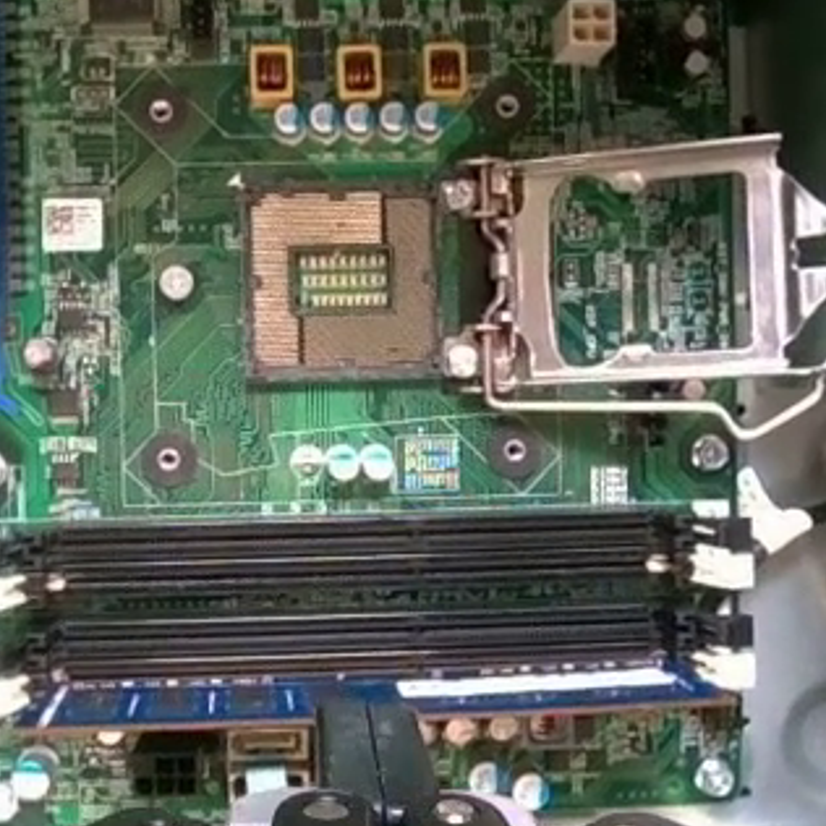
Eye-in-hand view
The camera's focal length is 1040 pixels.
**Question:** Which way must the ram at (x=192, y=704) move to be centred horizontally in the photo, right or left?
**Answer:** Right

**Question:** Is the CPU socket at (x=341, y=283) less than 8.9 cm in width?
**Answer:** Yep

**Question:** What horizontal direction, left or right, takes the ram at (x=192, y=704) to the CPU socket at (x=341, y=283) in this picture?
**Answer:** Right

